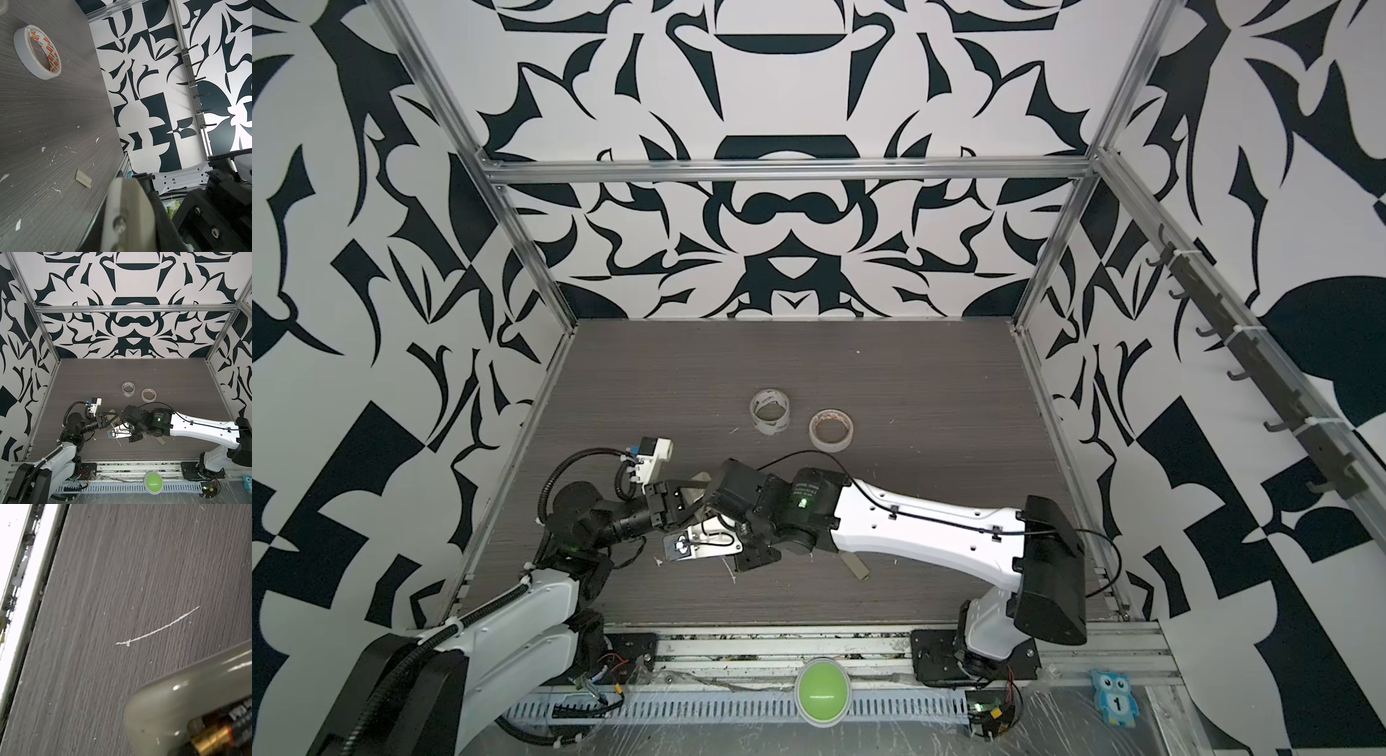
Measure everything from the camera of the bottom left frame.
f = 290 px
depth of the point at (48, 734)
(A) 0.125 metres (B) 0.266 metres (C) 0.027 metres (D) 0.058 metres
B
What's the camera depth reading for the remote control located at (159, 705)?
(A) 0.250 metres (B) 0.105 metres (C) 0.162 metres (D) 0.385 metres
B
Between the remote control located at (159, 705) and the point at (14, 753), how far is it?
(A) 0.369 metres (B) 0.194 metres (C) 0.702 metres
B
